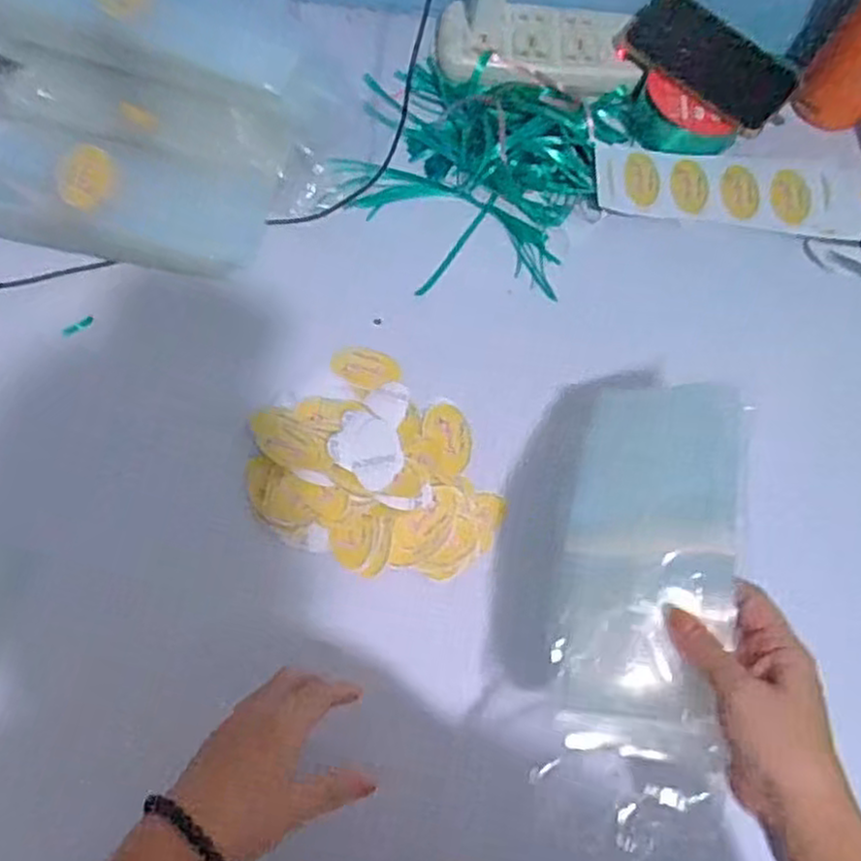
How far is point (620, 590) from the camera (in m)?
0.45
